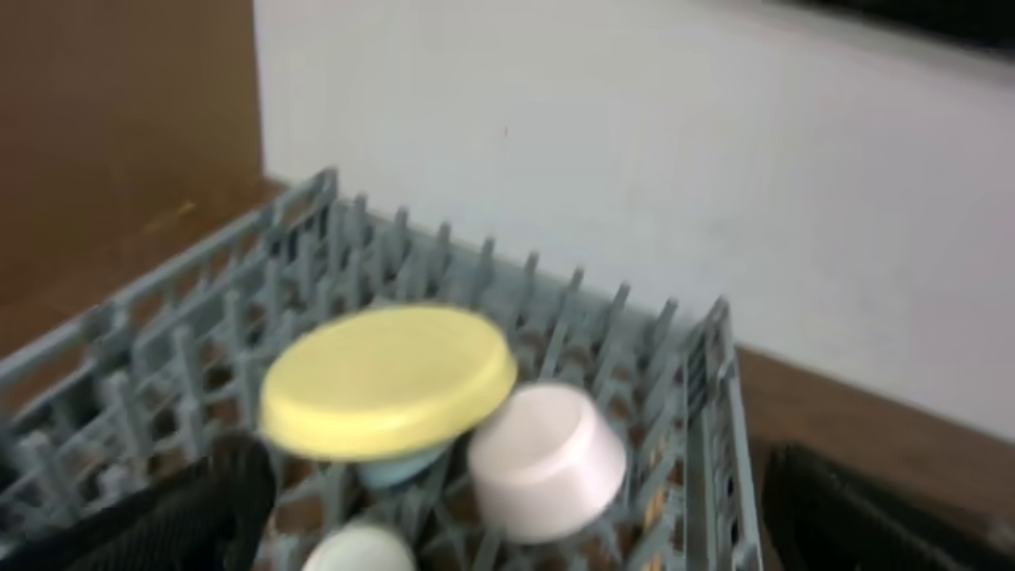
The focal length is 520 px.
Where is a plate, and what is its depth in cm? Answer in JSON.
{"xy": [389, 381], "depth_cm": 33.6}
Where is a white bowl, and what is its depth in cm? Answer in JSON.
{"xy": [547, 457], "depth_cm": 33.8}
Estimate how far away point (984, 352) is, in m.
0.590
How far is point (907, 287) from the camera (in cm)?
58.0
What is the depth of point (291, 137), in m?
0.728
